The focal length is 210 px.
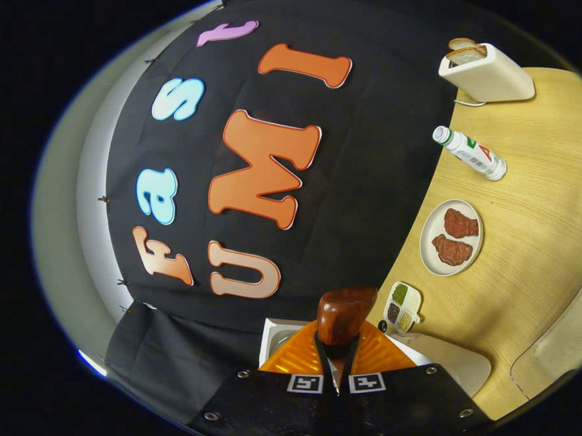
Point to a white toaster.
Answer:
(486, 73)

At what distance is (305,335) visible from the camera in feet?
0.357

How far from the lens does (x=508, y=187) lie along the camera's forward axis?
246 millimetres

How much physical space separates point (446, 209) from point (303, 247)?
476 mm

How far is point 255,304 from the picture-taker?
32.49 inches

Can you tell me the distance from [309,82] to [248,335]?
1.176m

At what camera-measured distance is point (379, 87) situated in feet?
1.632

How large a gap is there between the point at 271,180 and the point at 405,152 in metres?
0.443

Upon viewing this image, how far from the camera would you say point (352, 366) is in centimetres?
7.3

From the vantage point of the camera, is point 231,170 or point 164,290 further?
point 164,290

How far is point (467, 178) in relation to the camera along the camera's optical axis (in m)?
0.388

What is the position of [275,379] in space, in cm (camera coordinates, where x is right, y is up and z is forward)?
(-1.2, -7.5, 6.1)

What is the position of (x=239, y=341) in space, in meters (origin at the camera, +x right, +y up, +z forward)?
(-0.278, -0.640, 0.800)

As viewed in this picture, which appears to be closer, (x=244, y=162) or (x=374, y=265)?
(x=244, y=162)

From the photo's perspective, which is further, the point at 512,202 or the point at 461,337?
the point at 461,337

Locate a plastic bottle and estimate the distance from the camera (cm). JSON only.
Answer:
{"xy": [469, 154], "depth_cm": 26.8}

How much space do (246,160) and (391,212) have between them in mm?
513

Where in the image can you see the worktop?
(538, 203)

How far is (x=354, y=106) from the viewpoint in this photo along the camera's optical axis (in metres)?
0.533

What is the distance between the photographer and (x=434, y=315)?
1.278 feet
